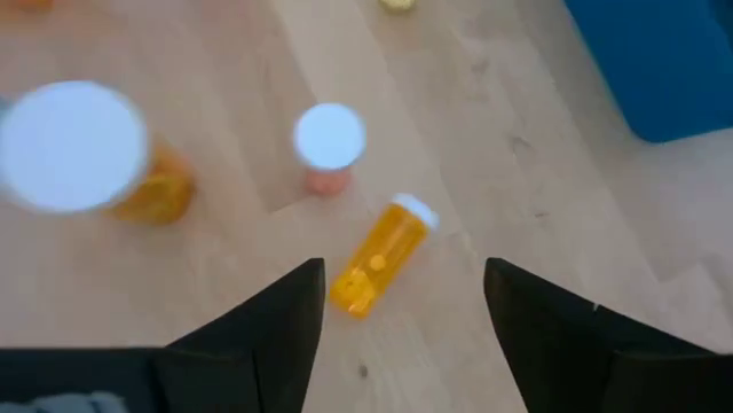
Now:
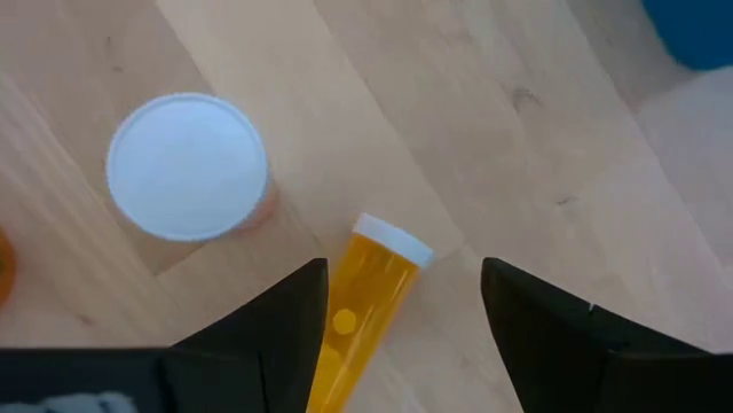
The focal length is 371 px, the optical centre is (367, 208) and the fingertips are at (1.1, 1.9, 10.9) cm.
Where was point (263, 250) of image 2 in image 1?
[336, 210]
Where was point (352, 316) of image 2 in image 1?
[384, 256]
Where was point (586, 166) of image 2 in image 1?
[560, 195]
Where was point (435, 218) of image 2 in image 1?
[446, 210]
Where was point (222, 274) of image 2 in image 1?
[309, 221]
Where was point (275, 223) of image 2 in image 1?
[345, 195]
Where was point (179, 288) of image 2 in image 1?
[282, 224]
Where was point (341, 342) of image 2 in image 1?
[373, 274]
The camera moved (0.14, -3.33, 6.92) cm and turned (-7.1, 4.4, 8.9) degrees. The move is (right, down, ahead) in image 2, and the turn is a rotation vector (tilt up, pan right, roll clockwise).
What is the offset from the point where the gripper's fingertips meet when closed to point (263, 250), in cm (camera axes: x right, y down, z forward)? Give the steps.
Match in image 1: (336, 210)
Lens distortion: small
Without the rotation = (336, 210) rotated by (7.1, -4.4, -8.9) degrees = (304, 171)
Disparity in y = 171 − 250 = -79 px
Pixels from centre = 171 − 208 = -37 px
Depth = (focal length × move down − pixels from centre × move ahead) ÷ disparity = (371 × (-3.33) − (-37) × 6.92) ÷ (-79) = (-1235.43 − (-256.04)) ÷ (-79) = -979.39 ÷ (-79) = 12.4 cm
Right of the camera = (x − centre x) × depth ÷ focal length = (263 − 367) × 12.4 ÷ 371 = -3.5 cm
Down from the camera = (y − centre y) × depth ÷ focal length = (250 − 208) × 12.4 ÷ 371 = 1.4 cm
From the fingertips = (right, down, depth) − fingertips = (-3.5, 1.4, 12.4) − (1.1, 1.9, 10.9) = (-4.6, -0.5, 1.5) cm
Would the fingertips close on that exact spot? no
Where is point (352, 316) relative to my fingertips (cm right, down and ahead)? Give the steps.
Match in image 1: (384, 256)
Lens distortion: small
Without the rotation = (384, 256) rotated by (7.1, -4.4, -8.9) degrees = (359, 209)
Disparity in y = 209 − 316 = -107 px
Pixels from centre = 209 − 208 = 1 px
Depth = (focal length × move down − pixels from centre × move ahead) ÷ disparity = (371 × (-3.33) − 1 × 6.92) ÷ (-107) = (-1235.43 − 6.92) ÷ (-107) = -1242.35 ÷ (-107) = 11.6 cm
Right of the camera = (x − centre x) × depth ÷ focal length = (352 − 367) × 11.6 ÷ 371 = -0.5 cm
Down from the camera = (y − centre y) × depth ÷ focal length = (316 − 208) × 11.6 ÷ 371 = 3.4 cm
From the fingertips = (right, down, depth) − fingertips = (-0.5, 3.4, 11.6) − (1.1, 1.9, 10.9) = (-1.6, 1.5, 0.7) cm
Would the fingertips close on that exact spot? maybe
